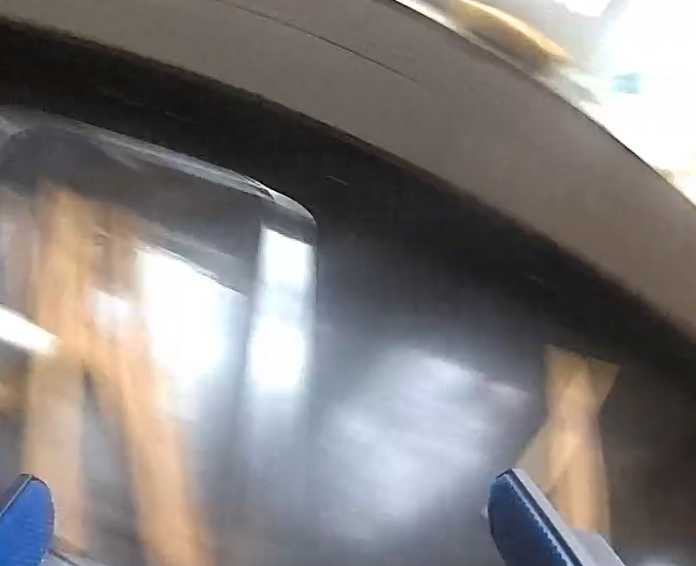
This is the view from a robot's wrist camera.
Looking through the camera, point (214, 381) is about 27 centimeters away.
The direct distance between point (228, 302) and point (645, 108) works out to 47 centimeters.
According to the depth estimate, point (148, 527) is 20 centimeters from the camera.
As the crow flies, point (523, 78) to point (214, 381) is 37 centimeters.
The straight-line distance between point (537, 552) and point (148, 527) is 17 centimeters.
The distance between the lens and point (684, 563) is 35 centimeters.
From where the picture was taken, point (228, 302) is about 32 centimeters away.
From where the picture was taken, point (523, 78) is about 44 centimeters away.
